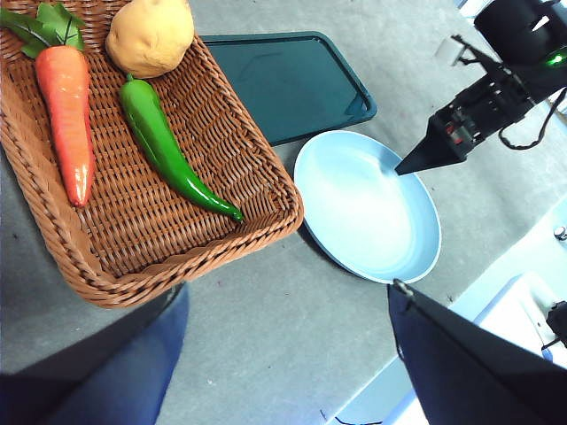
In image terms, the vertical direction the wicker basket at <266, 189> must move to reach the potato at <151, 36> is up.
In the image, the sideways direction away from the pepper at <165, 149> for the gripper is right.
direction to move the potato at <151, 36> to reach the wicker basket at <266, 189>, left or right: right
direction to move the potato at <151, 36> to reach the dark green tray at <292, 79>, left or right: right
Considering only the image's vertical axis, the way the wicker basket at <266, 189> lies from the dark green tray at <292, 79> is down.
